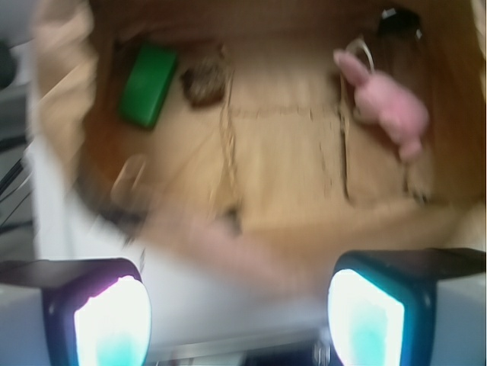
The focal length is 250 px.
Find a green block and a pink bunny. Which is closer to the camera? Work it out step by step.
Green block: at (148, 84), depth ~ 22.7 cm
Pink bunny: at (384, 103), depth ~ 19.3 cm
Depths: 19.3 < 22.7
Answer: pink bunny
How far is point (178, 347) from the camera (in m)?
0.202
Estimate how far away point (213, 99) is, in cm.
23.7
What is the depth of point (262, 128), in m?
0.236
